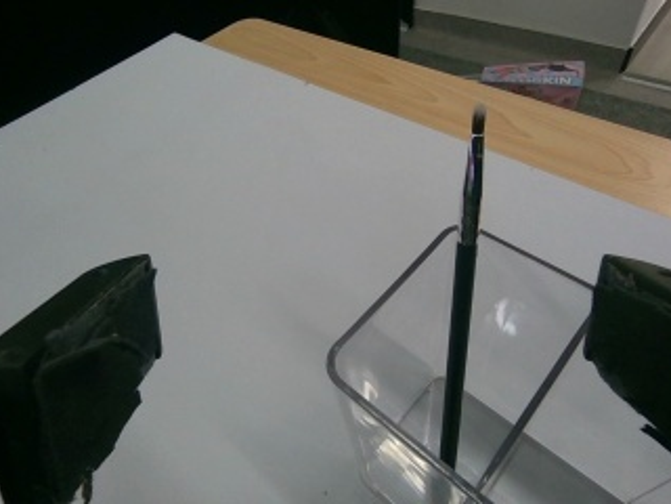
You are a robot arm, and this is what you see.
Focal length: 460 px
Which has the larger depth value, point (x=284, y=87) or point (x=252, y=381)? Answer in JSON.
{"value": "point (x=284, y=87)"}

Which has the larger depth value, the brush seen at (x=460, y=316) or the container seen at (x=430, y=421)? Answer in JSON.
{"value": "container"}

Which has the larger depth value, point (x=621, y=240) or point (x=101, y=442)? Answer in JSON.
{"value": "point (x=621, y=240)"}

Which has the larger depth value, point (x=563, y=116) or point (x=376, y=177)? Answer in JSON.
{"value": "point (x=563, y=116)"}

